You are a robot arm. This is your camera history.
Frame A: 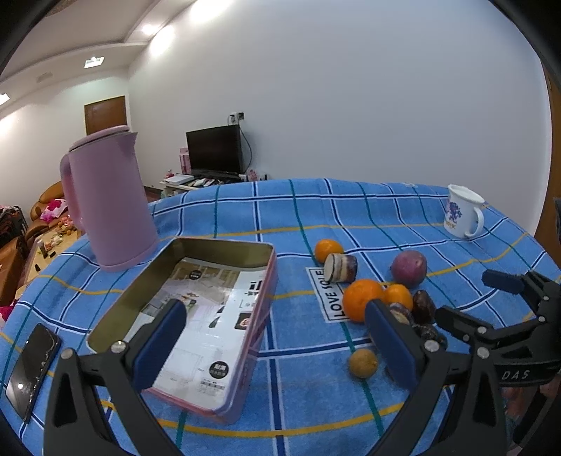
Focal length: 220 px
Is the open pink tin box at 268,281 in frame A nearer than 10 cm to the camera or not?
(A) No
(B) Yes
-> A
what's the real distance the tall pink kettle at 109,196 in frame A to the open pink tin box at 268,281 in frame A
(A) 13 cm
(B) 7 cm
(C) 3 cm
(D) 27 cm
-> D
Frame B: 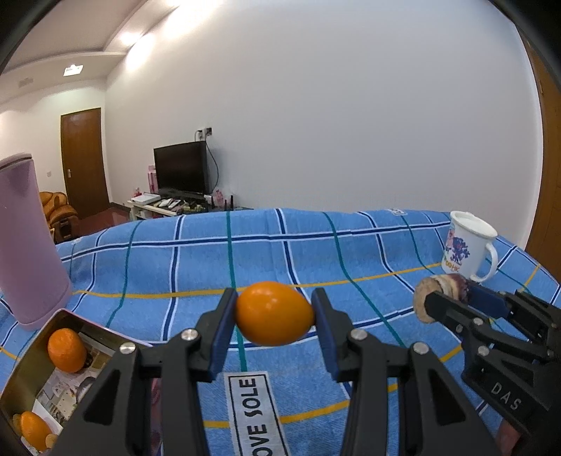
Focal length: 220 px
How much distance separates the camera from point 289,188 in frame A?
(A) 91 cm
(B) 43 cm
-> B
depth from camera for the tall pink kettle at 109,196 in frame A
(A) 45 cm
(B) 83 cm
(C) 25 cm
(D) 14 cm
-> C
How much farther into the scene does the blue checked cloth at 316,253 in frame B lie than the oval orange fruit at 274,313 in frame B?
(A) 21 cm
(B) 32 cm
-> A
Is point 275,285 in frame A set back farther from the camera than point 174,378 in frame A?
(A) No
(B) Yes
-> B
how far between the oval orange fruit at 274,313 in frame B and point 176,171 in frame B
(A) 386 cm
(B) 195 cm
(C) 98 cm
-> B
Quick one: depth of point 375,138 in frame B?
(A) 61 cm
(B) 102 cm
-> B
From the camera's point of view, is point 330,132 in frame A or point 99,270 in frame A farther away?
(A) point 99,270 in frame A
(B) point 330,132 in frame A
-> B
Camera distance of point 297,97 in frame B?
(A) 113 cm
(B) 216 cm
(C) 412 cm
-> A
